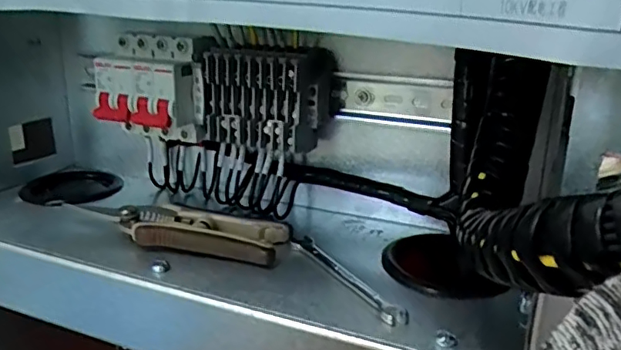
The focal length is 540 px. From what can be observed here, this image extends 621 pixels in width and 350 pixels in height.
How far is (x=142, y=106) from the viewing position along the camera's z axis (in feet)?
1.285

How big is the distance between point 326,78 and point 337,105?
28 mm

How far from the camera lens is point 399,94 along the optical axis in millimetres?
386

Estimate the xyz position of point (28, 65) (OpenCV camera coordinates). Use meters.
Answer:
(-0.278, -0.107, 0.529)

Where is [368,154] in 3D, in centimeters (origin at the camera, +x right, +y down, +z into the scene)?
(4.3, -1.5, 40.7)

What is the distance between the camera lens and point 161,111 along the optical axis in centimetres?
38.7

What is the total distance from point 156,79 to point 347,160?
0.502 feet

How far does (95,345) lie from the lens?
21.57 inches

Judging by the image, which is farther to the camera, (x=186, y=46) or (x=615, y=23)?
(x=186, y=46)

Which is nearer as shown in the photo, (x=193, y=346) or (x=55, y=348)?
(x=193, y=346)

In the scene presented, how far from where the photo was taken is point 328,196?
43.0 cm

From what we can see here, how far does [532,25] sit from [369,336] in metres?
0.171

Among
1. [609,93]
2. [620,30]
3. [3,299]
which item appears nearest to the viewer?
[620,30]

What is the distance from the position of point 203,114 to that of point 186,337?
0.160 metres

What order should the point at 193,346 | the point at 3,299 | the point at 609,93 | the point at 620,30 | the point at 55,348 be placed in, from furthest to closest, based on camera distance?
the point at 55,348, the point at 3,299, the point at 193,346, the point at 609,93, the point at 620,30

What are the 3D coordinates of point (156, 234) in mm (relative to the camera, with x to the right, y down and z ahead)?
(-102, 40, 359)

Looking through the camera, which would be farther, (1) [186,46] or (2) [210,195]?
(2) [210,195]

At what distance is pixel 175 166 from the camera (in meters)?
0.466

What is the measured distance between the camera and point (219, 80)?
1.263 feet

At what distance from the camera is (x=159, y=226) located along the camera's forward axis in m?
0.363

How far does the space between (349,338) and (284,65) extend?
7.10 inches

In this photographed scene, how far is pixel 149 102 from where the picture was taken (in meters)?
0.387
